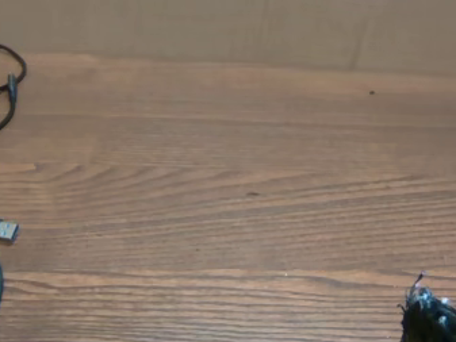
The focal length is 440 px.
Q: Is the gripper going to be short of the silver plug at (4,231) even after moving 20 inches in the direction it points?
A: no
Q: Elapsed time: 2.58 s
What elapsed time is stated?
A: 2.58 s
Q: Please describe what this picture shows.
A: The picture shows a mostly bare brown wood-grain surface, with part of a black cable and a silver connector at the left edge and a dark, shiny object in the lower right corner.
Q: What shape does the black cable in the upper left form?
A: A curved loop
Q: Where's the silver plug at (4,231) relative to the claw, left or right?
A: My answer: left.
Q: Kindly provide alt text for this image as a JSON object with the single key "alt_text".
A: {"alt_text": "A brown wood-grain surface with a black cable and a silver connector at the left edge and a dark, shiny object in the lower right corner"}
